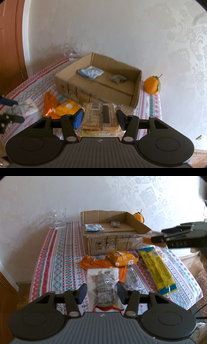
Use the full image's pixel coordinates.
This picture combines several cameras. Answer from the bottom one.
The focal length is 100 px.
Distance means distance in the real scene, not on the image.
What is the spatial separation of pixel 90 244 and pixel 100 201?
13.21 inches

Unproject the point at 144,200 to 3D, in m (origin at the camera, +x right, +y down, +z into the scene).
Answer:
(0.271, -0.404, 0.483)

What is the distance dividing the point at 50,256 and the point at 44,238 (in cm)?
30.2

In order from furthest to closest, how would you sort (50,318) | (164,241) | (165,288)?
(165,288)
(164,241)
(50,318)

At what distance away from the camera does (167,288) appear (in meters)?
0.204

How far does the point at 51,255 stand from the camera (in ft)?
0.966

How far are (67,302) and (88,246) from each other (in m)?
0.210

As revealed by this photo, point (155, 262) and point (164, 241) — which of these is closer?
point (164, 241)

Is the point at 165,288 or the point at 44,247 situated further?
the point at 44,247

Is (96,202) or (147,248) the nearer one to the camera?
(147,248)

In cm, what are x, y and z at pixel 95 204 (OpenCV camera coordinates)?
(-3.5, -31.7, 45.1)

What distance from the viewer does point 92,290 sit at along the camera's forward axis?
0.465ft

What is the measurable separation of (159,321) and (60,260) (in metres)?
0.292

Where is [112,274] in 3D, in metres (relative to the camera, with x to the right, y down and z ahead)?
(0.016, 0.020, 0.163)

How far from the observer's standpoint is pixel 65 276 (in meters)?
0.242

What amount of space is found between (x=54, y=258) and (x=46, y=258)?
3.4 cm

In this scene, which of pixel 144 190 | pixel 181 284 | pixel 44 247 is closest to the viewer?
pixel 181 284

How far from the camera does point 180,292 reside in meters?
0.215

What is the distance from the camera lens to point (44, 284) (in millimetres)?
215

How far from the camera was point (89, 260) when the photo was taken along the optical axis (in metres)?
0.263

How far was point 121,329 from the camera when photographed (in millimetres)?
45

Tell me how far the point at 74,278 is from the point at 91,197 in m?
0.423

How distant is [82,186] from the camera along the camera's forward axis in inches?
14.20
